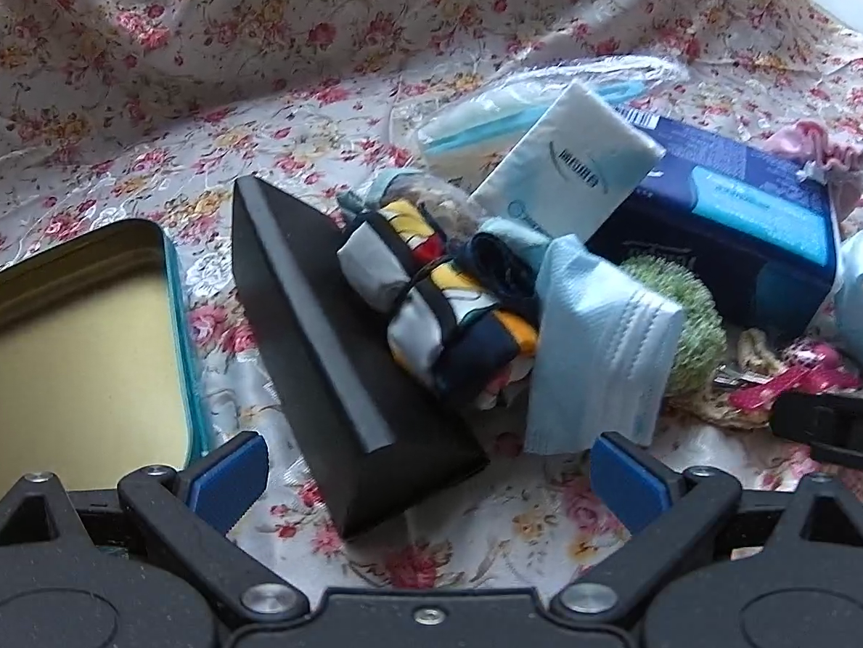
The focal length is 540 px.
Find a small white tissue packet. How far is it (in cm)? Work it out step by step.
Position in the image: (581, 158)
Opposite edges: (524, 135), (611, 212)
Size in pixels = √((611 − 524)² + (212 − 135)²) = 116 px
Physical size ≈ 4.9 cm
Distance from the camera = focal length × physical size / size in pixels = 540 × 4.9 / 116 = 22.8 cm
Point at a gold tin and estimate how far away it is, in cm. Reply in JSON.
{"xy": [62, 365], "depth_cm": 24.7}
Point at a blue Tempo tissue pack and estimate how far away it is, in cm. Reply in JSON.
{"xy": [731, 211], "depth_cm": 21.8}
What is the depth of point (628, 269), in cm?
21.2
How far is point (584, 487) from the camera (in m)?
0.200
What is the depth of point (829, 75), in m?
0.440
